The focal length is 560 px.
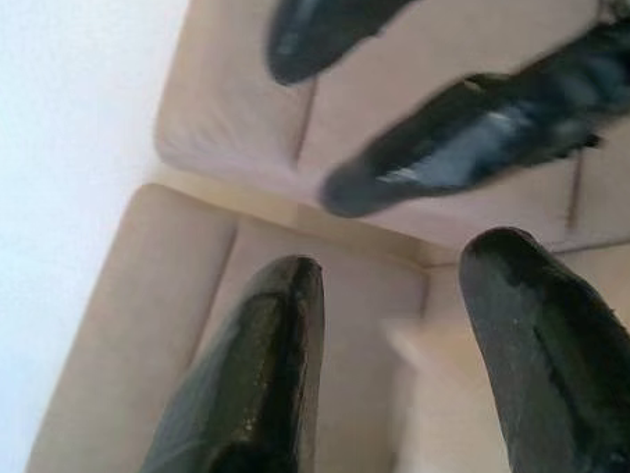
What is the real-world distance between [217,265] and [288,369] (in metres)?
0.929

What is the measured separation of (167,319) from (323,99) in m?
0.451

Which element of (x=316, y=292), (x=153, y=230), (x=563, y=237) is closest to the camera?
(x=316, y=292)

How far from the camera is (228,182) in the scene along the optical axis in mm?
786

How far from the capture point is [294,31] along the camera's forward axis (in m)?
0.138

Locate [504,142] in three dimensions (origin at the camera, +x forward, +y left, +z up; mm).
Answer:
(105, -36, 18)

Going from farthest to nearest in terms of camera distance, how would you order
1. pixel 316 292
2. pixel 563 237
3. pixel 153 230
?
1. pixel 153 230
2. pixel 563 237
3. pixel 316 292

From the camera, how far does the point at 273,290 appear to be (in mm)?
79

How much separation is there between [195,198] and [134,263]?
0.152 m

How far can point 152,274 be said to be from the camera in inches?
37.65

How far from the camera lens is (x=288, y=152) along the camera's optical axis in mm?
754

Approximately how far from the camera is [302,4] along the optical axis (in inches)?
5.19

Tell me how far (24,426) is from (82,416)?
0.121 meters

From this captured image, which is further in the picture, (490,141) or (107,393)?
(107,393)

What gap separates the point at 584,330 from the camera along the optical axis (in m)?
0.067

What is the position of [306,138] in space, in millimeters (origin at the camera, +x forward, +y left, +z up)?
(754, 11, 131)

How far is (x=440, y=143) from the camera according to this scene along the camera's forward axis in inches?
4.67

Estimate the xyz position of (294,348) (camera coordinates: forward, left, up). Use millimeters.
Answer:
(70, 3, -14)

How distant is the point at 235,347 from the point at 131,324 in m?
0.926

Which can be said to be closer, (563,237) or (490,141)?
(490,141)

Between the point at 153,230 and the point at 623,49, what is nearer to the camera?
the point at 623,49

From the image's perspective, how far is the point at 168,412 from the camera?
65 mm
